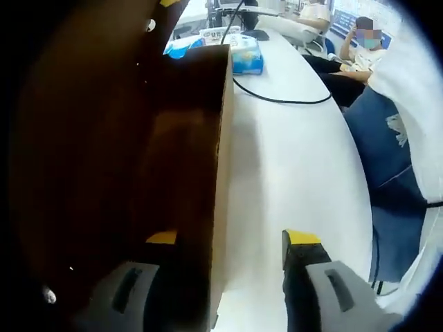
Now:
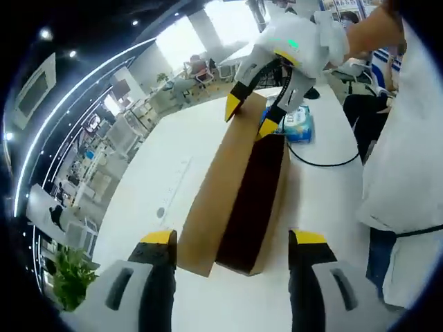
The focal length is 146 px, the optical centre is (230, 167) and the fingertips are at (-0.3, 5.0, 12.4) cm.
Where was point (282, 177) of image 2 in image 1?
[226, 115]
